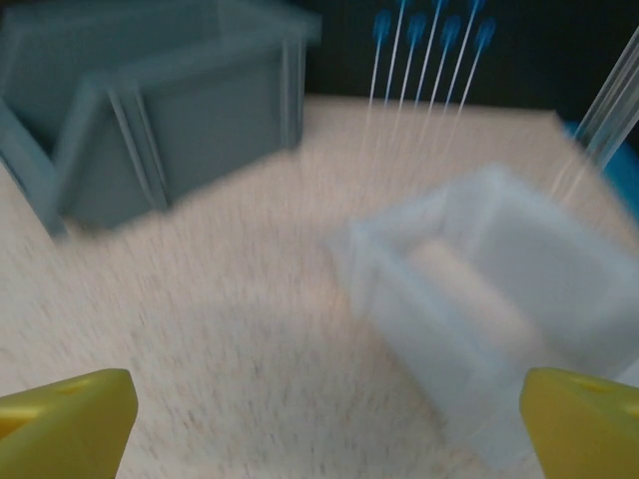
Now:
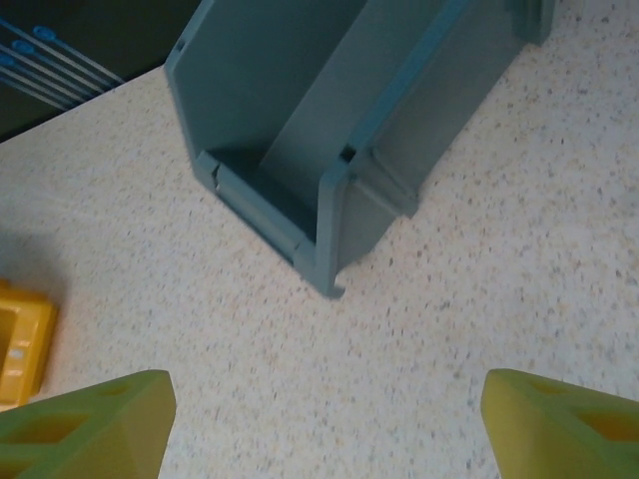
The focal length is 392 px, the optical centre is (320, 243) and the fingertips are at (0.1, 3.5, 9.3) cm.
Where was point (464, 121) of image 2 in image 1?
[227, 170]
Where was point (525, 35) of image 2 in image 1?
[280, 142]
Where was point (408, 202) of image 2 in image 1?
[162, 198]
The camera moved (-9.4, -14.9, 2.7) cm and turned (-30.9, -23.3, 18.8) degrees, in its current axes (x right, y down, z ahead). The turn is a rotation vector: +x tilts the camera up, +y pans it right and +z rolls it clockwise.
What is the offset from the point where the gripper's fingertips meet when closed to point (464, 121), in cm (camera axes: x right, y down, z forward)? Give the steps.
Same point in image 1: (227, 170)
Lens distortion: small
With the camera's turn undone = (227, 170) rotated by (30.9, 23.3, -18.8) degrees = (322, -75)
Disparity in y = -75 - 121 = -196 px
Pixels from centre = -75 - 243 = -318 px
Depth = (focal length × move down - pixels from centre × move ahead) / disparity = (392 × (-14.9) - (-318) × 2.7) / (-196) = (-5840.8 - (-858.6)) / (-196) = -4982.2 / (-196) = 25.4 cm
Right of the camera = (x - centre x) × depth / focal length = (464 - 320) × 25.4 / 392 = 9.3 cm
Down from the camera = (y - centre y) × depth / focal length = (121 - 243) × 25.4 / 392 = -7.9 cm
From the fingertips = (right, down, depth) - fingertips = (9.3, -7.9, 25.4) - (0.1, 3.5, 9.3) = (9.2, -11.4, 16.1) cm
Between the fingers? no
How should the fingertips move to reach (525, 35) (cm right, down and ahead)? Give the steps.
Same point in image 1: (280, 142)
Lens distortion: small
With the camera's turn undone = (280, 142) rotated by (30.9, 23.3, -18.8) degrees = (370, -162)
Disparity in y = -162 - 35 = -197 px
Pixels from centre = -162 - 243 = -405 px
Depth = (focal length × move down - pixels from centre × move ahead) / disparity = (392 × (-14.9) - (-405) × 2.7) / (-197) = (-5840.8 - (-1093.5)) / (-197) = -4747.3 / (-197) = 24.1 cm
Right of the camera ≈ 12.8 cm
Down from the camera ≈ -13.0 cm
From the fingertips = (right, down, depth) - fingertips = (12.8, -13.0, 24.1) - (0.1, 3.5, 9.3) = (12.7, -16.5, 14.8) cm
Between the fingers? no
